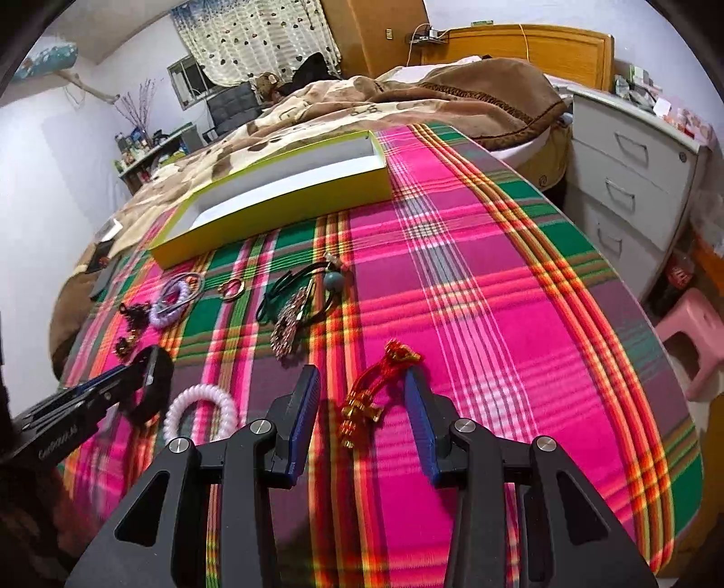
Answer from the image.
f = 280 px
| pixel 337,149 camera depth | 33.1 centimeters |
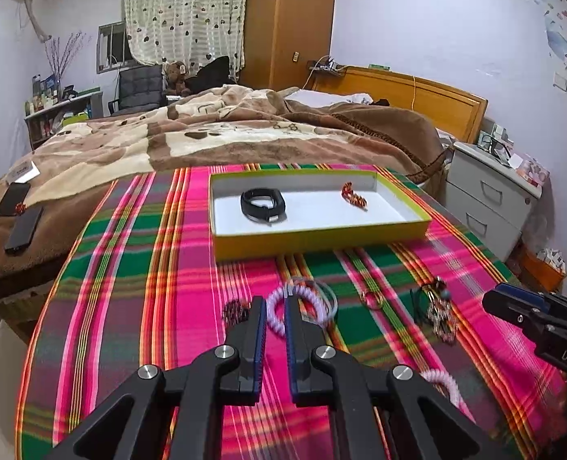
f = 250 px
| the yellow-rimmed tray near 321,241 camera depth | 26.0 centimeters |
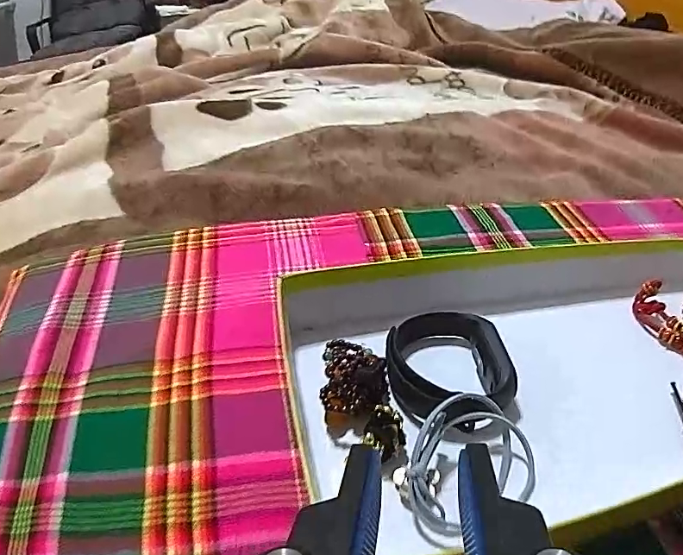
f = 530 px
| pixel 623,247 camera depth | 28.6 centimeters |
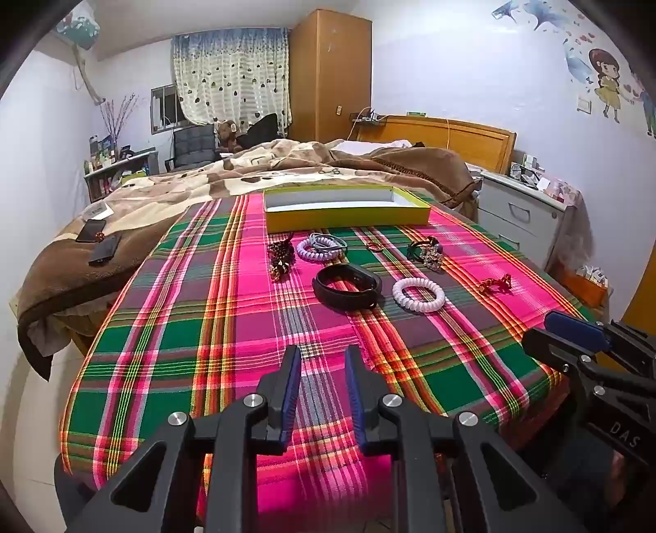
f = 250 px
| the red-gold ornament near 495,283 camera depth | 26.0 centimeters |
